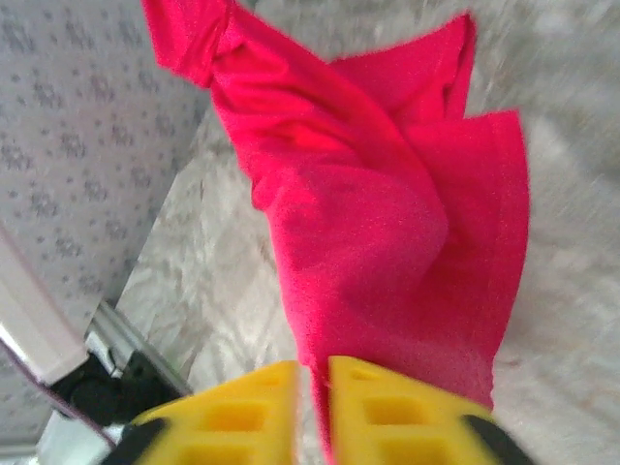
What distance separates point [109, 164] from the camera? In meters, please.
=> Around 0.712 meters.
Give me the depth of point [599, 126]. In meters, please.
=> About 0.295 meters.
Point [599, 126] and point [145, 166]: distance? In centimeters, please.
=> 72.9 centimeters
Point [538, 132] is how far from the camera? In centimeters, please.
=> The depth is 32.3 centimeters.
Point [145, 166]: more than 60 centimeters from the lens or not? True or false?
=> true
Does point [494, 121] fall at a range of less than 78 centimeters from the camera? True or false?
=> true
